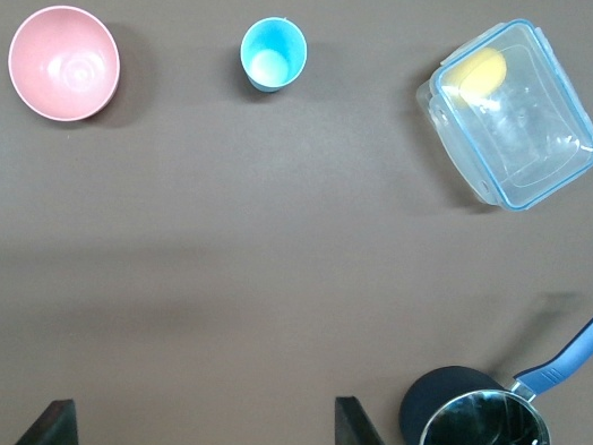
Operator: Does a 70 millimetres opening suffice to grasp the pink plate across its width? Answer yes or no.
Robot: No
